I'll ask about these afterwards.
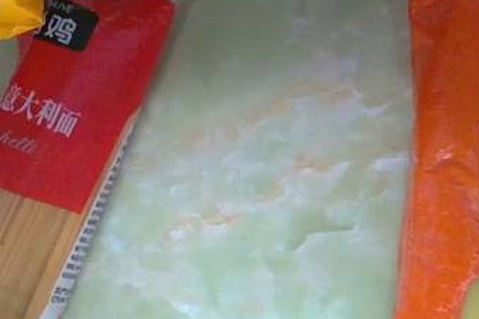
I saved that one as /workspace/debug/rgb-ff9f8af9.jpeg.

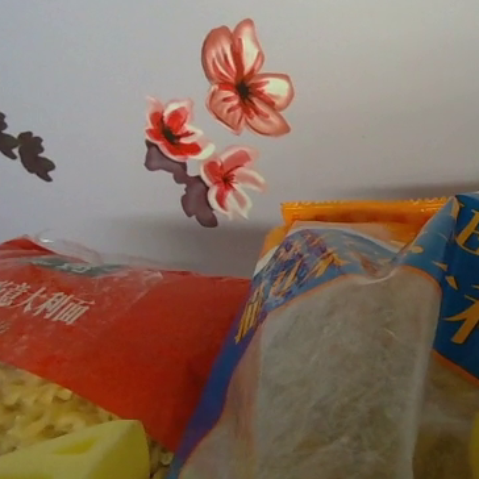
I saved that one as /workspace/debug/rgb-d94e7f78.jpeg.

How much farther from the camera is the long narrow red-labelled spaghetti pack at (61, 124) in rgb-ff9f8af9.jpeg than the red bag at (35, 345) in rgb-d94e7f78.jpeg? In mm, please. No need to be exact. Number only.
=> 82
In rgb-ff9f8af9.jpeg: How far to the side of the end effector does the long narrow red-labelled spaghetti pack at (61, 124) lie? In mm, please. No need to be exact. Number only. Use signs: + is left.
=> 59
